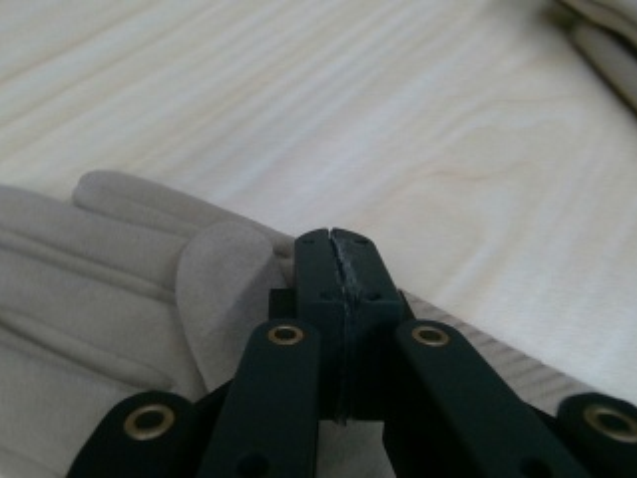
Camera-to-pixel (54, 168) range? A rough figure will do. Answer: Approximately 122 millimetres.
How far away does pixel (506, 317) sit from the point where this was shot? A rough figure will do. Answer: Roughly 123 millimetres from the viewpoint.
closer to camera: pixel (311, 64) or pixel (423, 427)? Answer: Pixel (423, 427) is closest.
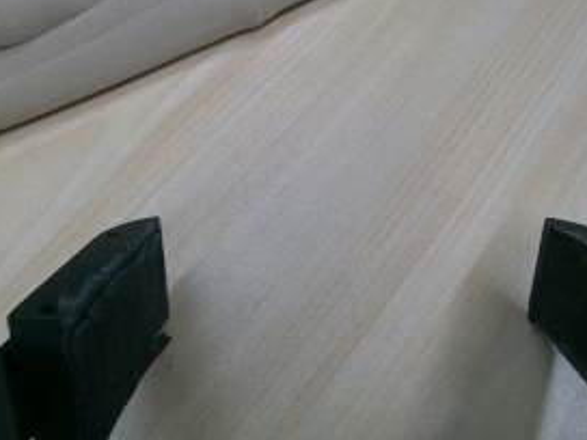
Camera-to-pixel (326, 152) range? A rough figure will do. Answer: Approximately 125 millimetres.
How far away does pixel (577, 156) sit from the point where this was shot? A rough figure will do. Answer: Roughly 123 millimetres from the viewpoint.
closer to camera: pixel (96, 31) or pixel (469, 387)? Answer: Pixel (469, 387) is closest.
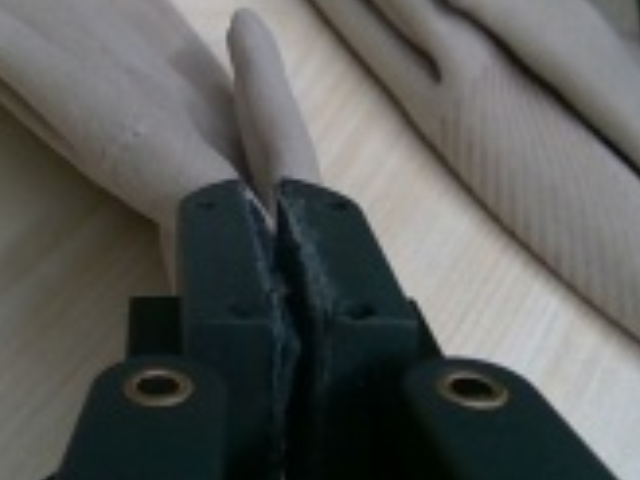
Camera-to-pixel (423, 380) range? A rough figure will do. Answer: Approximately 78 millimetres.
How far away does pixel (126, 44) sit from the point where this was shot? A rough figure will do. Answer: Roughly 173 millimetres from the viewpoint.
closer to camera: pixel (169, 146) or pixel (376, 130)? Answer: Pixel (169, 146) is closest.
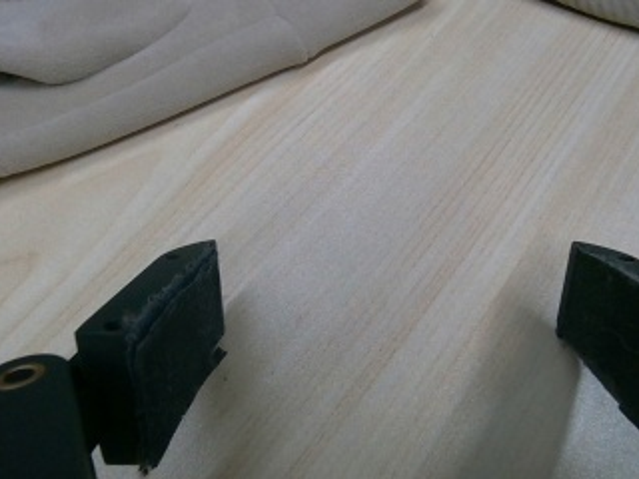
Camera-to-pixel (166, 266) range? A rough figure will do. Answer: Approximately 78 millimetres.
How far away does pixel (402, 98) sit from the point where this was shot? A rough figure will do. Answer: Roughly 139 millimetres from the viewpoint.
